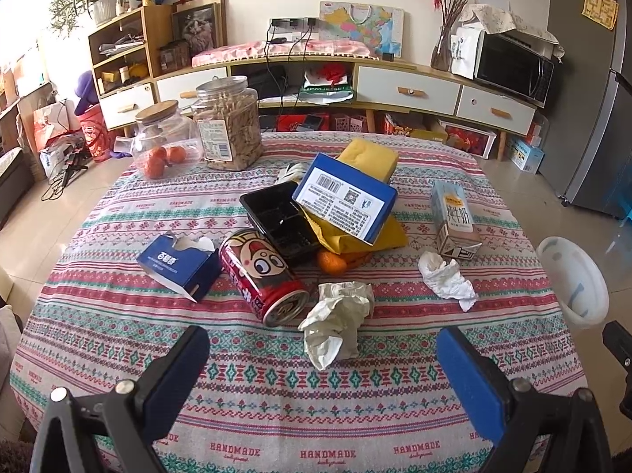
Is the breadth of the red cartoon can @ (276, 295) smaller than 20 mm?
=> No.
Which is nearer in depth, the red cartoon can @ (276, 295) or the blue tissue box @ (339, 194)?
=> The red cartoon can.
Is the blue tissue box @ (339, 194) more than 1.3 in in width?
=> Yes.
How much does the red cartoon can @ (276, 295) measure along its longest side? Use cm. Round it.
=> 10 cm.
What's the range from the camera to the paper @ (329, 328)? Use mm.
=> 183 mm.
